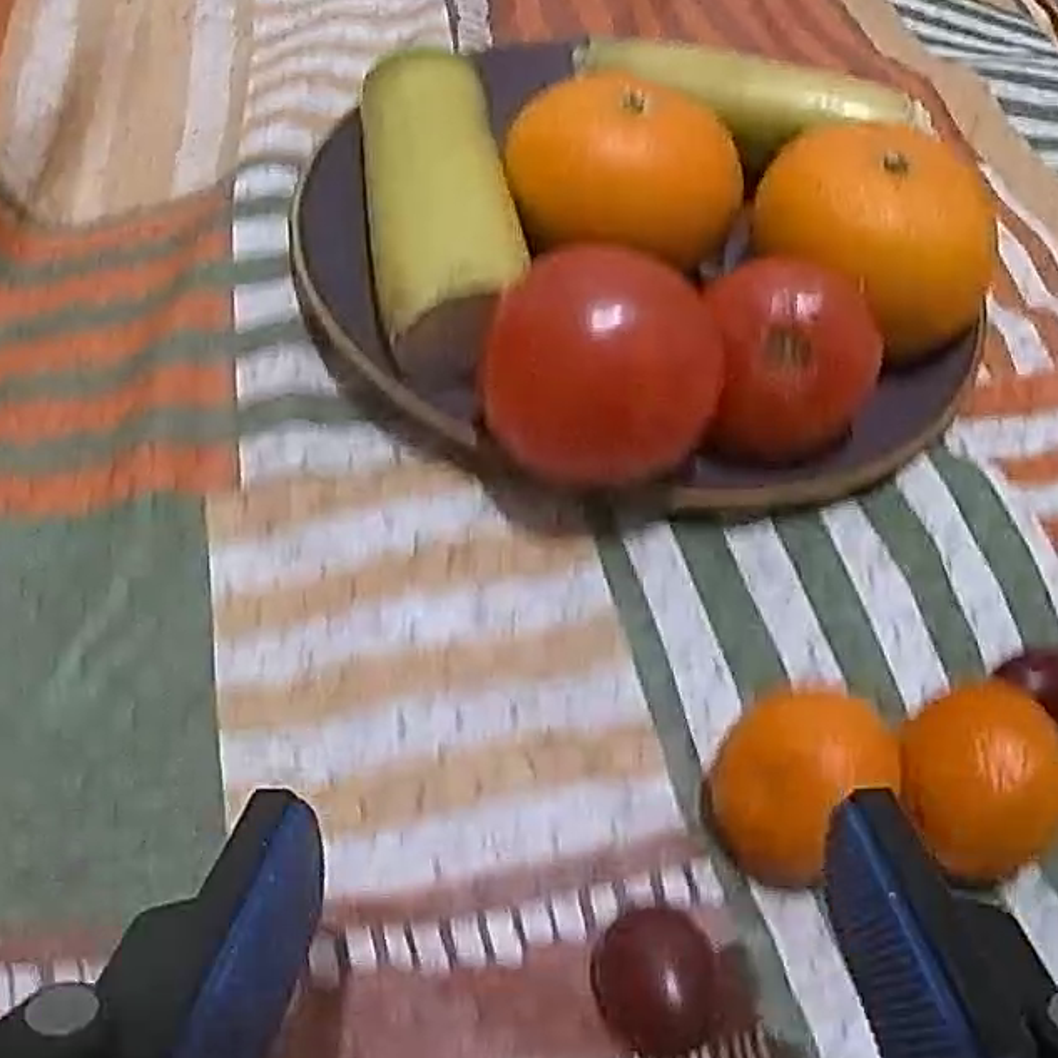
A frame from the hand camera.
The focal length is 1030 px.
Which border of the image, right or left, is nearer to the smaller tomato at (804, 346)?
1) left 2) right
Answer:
2
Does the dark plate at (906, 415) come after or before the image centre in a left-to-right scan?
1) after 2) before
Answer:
1
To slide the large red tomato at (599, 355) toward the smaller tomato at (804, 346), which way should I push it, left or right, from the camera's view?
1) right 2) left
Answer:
1
